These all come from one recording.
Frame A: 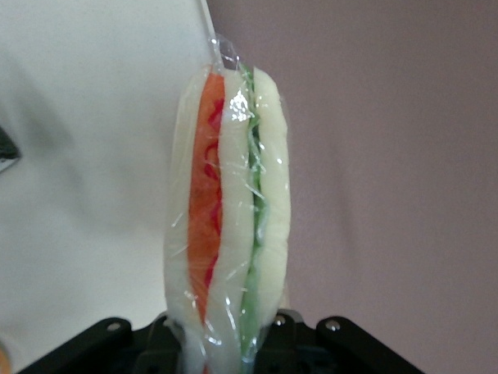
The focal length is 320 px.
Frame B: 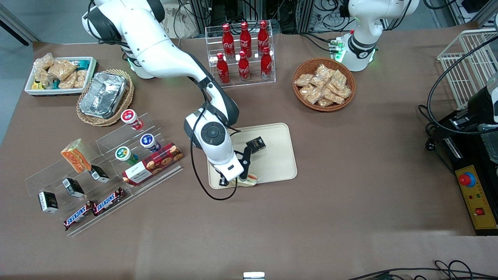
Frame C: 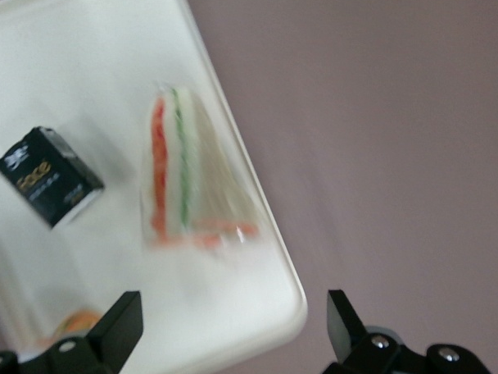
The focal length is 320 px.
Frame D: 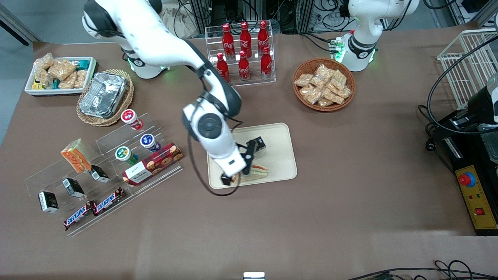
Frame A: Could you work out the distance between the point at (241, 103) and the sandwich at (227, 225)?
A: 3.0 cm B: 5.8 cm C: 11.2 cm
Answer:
B
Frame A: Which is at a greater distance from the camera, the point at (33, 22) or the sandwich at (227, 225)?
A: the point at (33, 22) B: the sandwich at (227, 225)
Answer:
A
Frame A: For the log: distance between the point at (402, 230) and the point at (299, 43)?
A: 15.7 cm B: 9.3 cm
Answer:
A
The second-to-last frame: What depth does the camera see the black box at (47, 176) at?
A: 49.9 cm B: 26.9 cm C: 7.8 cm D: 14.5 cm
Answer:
B
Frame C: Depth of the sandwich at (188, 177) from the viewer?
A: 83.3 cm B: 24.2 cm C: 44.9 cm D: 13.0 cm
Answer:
B
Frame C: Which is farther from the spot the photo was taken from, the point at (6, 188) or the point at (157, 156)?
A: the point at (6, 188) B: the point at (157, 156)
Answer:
A
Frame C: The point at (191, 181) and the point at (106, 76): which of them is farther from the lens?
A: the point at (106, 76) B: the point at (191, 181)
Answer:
A
